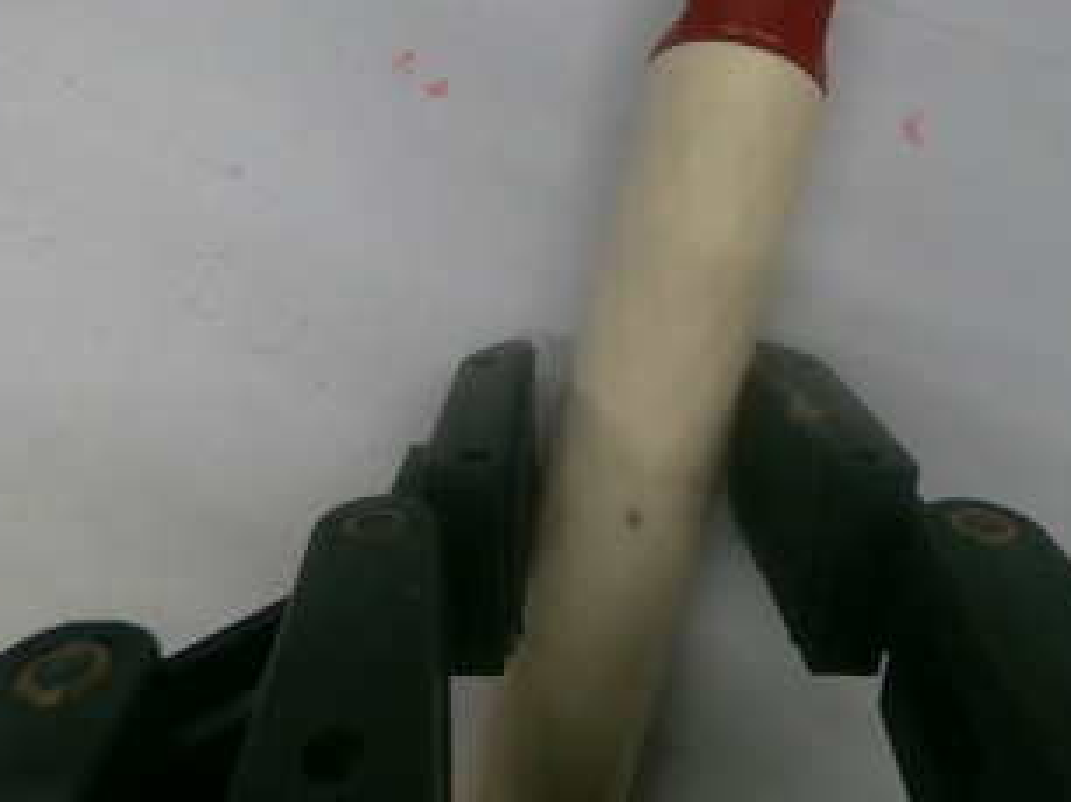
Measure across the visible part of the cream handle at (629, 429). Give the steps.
True span ~ 1.8 cm
Edges: (566, 412), (718, 453)
Span in pixels = sqrt((718 - 566)**2 + (453 - 412)**2) = 157 px
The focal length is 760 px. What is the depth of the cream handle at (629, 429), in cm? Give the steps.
Distance = focal length * true span / span in pixels = 760 * 1.8 / 157 = 8.7 cm
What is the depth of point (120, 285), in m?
0.110
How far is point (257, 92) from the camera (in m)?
0.112
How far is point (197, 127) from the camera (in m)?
0.112
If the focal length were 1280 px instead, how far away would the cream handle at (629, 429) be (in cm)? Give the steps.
Distance = focal length * true span / span in pixels = 1280 * 1.8 / 157 = 14.7 cm
